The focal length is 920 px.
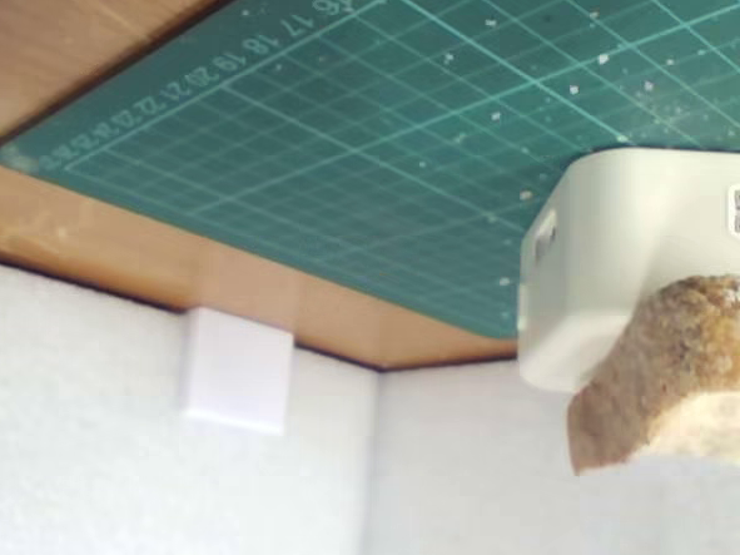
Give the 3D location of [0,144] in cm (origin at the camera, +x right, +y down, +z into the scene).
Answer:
(-13.7, -5.0, 33.7)

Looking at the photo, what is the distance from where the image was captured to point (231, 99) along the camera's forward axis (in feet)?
0.953

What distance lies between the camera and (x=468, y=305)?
19.18 inches

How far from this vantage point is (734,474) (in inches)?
19.13

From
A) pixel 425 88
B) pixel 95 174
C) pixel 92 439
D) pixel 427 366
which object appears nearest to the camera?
pixel 425 88

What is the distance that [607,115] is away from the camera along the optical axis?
28.7cm

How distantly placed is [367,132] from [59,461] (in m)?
0.277

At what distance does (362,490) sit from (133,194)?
331mm

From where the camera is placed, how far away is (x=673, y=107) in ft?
0.922

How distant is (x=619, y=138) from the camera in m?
0.301

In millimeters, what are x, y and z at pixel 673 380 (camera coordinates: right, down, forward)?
(77, 26, 247)

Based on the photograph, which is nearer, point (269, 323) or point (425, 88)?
point (425, 88)

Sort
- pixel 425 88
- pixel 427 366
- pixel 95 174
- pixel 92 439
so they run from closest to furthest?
1. pixel 425 88
2. pixel 95 174
3. pixel 92 439
4. pixel 427 366

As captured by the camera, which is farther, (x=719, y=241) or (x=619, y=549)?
(x=619, y=549)

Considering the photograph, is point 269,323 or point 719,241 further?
point 269,323

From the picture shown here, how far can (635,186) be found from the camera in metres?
0.301

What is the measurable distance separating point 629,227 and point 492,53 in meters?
0.077

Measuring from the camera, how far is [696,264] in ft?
0.968

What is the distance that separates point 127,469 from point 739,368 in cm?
35.9

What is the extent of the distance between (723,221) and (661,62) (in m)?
0.065

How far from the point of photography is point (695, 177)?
302 mm

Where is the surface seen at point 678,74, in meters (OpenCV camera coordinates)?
(0.082, -0.054, 0.263)

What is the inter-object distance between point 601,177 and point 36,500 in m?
0.327
